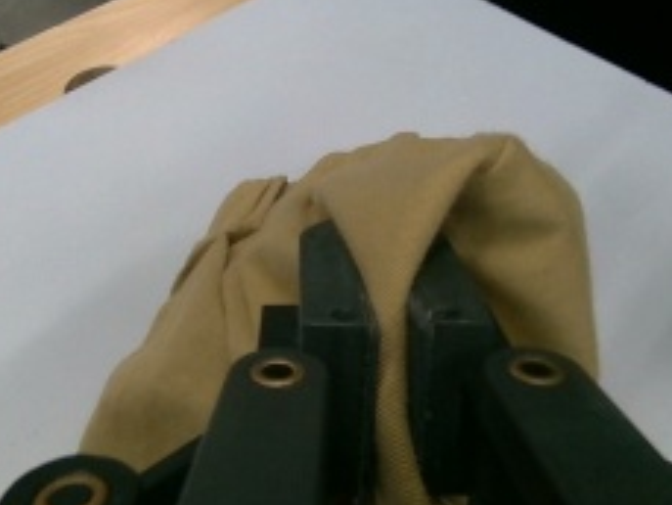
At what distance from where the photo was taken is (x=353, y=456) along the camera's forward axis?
0.083m

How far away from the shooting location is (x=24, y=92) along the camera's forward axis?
1.350ft

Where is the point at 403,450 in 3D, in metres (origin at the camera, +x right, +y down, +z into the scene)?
(0.009, 0.025, 0.083)

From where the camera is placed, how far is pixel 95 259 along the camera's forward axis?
313mm

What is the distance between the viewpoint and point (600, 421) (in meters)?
0.065

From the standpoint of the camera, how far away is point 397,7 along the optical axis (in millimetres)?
465

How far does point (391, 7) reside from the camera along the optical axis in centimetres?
46.5

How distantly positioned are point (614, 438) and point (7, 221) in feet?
1.078

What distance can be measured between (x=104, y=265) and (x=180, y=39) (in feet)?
0.622

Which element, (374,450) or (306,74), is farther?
(306,74)

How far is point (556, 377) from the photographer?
7.3 centimetres

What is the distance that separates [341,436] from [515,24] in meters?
0.440

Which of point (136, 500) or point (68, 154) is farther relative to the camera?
point (68, 154)

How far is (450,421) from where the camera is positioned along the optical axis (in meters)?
0.082

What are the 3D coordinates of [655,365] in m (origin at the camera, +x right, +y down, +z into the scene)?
(0.146, 0.051, 0.300)

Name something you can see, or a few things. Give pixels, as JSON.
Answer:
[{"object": "cloth", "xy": [441, 212]}]

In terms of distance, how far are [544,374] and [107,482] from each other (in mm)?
49

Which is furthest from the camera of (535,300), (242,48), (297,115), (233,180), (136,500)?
(242,48)
